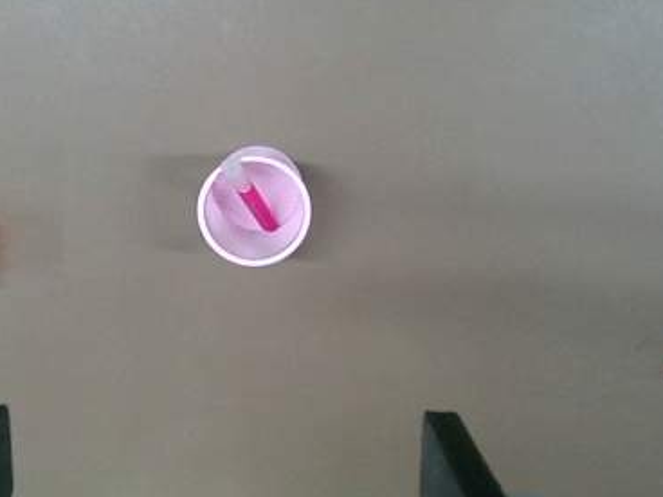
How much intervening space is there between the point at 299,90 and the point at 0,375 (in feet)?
1.332

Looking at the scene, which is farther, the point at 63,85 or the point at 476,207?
the point at 476,207

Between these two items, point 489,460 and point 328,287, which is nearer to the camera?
point 328,287

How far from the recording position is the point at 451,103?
63.5 centimetres

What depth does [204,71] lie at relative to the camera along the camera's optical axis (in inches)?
24.18

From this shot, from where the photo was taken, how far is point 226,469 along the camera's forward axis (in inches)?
28.03

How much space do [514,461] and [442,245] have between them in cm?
23.3

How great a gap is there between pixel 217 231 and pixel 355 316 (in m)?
0.174

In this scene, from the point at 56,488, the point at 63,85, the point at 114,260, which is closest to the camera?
the point at 63,85

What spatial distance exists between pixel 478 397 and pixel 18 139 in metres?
0.503

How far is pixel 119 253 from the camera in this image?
25.64 inches

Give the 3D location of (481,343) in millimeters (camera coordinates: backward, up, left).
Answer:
(-693, -89, -141)

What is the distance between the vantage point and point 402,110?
634mm

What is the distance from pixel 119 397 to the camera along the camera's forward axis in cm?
68.7

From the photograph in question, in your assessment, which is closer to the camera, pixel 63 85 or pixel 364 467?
pixel 63 85

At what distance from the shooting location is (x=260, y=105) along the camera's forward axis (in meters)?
0.625

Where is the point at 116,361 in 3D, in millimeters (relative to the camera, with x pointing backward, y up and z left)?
(-677, -110, 211)

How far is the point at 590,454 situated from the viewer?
2.389 ft

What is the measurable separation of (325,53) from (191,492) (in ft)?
1.491

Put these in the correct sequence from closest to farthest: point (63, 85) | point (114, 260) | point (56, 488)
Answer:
1. point (63, 85)
2. point (114, 260)
3. point (56, 488)

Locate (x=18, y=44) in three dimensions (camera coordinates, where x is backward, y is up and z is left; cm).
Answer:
(-59.8, 18.6, 28.5)

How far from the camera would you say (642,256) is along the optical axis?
0.681 m

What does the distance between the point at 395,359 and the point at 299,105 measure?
260 millimetres
